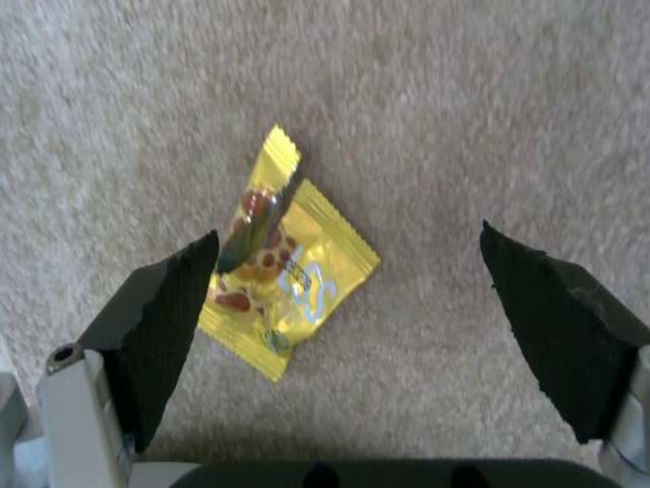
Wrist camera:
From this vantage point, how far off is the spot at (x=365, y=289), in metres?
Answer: 0.151 m
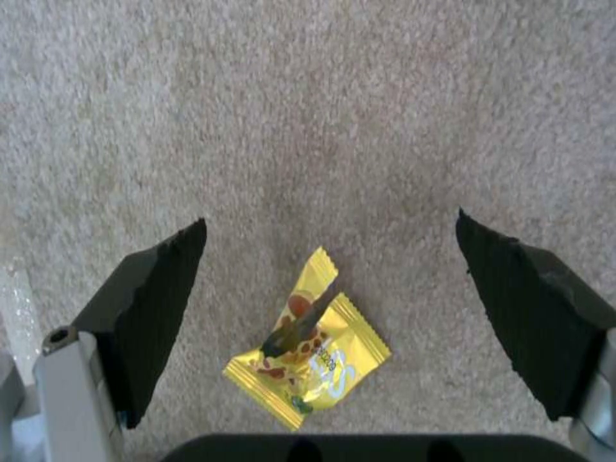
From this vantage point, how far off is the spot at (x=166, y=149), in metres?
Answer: 0.176 m
